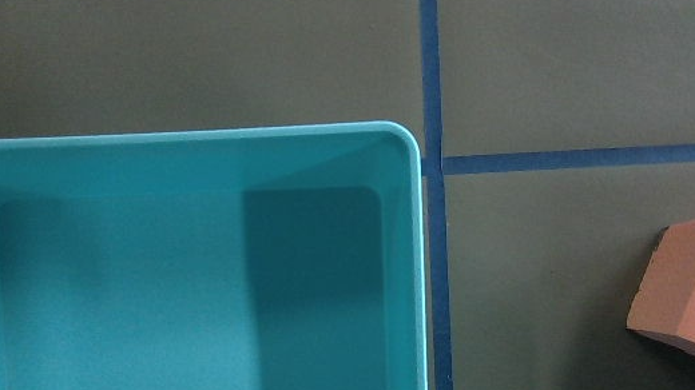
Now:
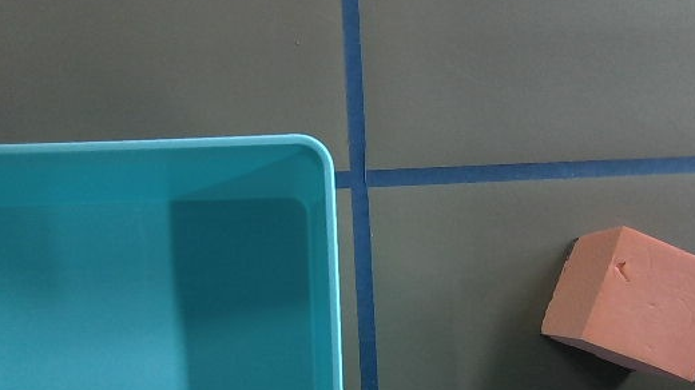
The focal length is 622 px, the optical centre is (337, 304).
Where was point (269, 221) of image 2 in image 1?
[342, 210]
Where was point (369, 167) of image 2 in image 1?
[446, 154]
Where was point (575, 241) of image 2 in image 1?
[664, 230]
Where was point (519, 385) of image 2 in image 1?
[601, 381]
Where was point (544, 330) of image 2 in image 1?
[630, 324]
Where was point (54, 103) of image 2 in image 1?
[128, 93]
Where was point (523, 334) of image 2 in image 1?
[607, 328]
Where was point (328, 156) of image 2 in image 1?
[414, 144]
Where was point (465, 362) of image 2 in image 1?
[545, 357]
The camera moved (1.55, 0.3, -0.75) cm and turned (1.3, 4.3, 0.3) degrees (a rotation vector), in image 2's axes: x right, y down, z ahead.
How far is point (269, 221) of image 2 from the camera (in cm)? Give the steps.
In image 1: (342, 210)
Lens distortion: small
With the camera's turn undone = (342, 210) rotated by (-1.3, -4.3, -0.3) degrees = (295, 224)
Disparity in x = 295 − 269 = 26 px
Pixels from centre = 295 − 337 = -42 px
Depth = (focal length × move right − pixels from centre × move ahead) / disparity = (622 × 1.55 − (-42) × (-0.75)) / 26 = (964.1 − 31.5) / 26 = 932.6 / 26 = 35.9 cm
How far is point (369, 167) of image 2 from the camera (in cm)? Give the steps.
In image 1: (446, 154)
Lens distortion: small
With the camera's turn undone = (446, 154) rotated by (-1.3, -4.3, -0.3) degrees = (397, 170)
Disparity in x = 397 − 369 = 28 px
Pixels from centre = 397 − 337 = 60 px
Depth = (focal length × move right − pixels from centre × move ahead) / disparity = (622 × 1.55 − 60 × (-0.75)) / 28 = (964.1 − (-45)) / 28 = 1009.1 / 28 = 36.0 cm
